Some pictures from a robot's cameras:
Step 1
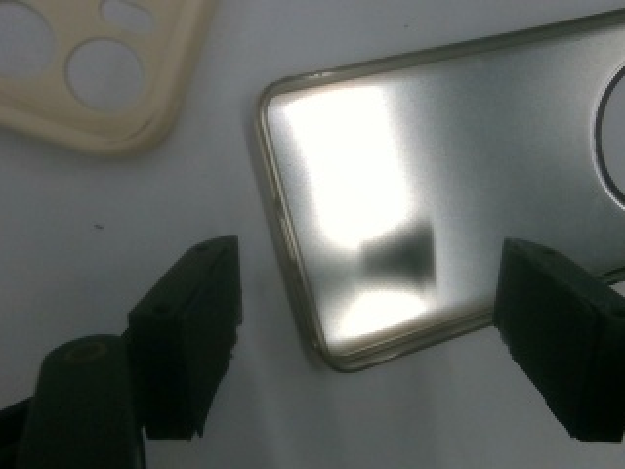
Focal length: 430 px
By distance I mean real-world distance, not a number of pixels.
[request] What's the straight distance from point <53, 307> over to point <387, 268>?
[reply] About 90 mm
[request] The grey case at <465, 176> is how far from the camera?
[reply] About 127 mm
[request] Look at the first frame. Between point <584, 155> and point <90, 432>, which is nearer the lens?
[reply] Point <90, 432>
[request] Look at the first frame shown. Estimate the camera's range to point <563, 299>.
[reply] About 73 mm
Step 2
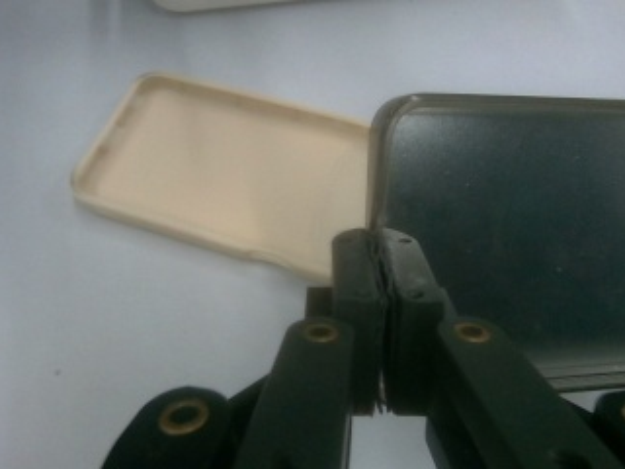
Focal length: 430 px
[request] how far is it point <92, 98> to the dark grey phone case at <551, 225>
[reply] About 221 mm
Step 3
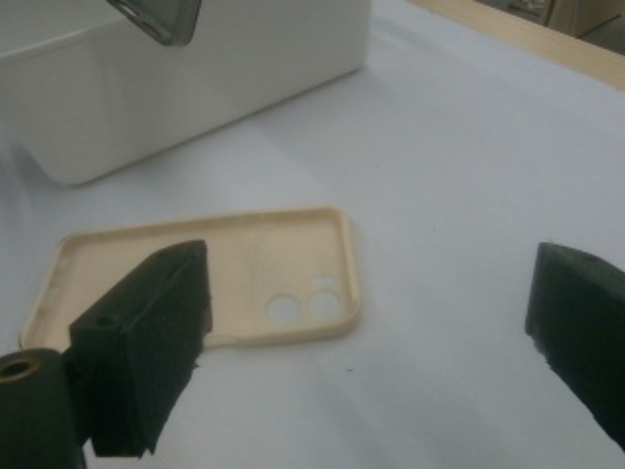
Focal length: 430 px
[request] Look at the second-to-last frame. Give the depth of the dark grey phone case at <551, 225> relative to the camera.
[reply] About 121 mm
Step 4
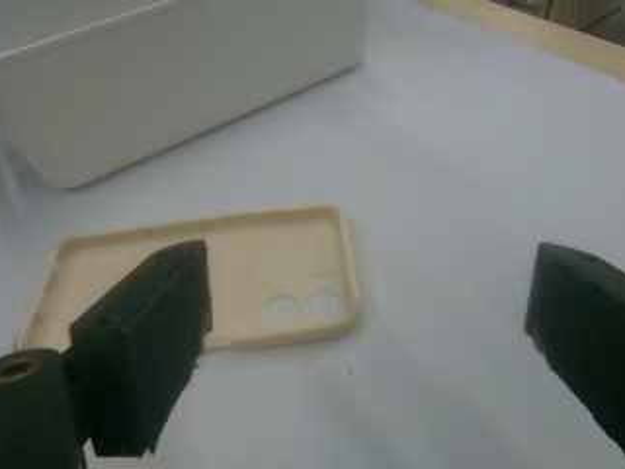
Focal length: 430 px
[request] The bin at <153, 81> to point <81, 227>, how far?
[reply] About 102 mm
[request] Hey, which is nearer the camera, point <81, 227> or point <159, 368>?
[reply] Point <159, 368>
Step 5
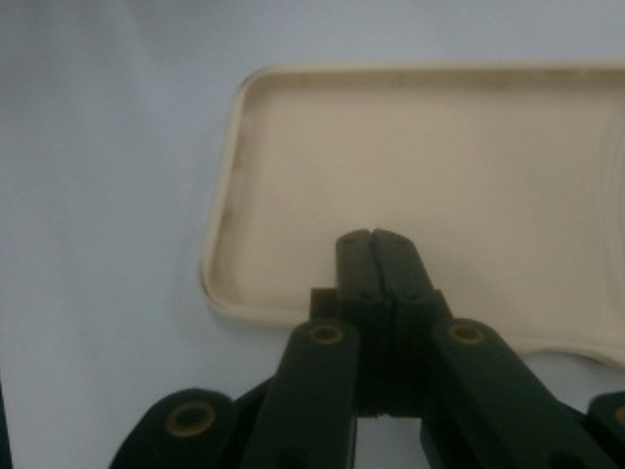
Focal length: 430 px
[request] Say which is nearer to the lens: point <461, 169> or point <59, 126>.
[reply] Point <461, 169>
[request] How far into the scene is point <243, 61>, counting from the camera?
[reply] About 152 mm
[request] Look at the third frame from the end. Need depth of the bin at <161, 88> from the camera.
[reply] About 277 mm
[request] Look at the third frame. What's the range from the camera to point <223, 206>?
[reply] About 270 mm
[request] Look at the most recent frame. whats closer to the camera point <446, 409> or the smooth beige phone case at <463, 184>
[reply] Point <446, 409>
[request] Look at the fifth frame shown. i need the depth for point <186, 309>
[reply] About 130 mm
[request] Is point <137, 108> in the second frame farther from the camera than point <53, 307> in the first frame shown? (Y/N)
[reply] Y
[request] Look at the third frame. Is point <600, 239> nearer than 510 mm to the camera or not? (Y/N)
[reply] Y
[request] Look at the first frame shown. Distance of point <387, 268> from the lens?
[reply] About 125 mm
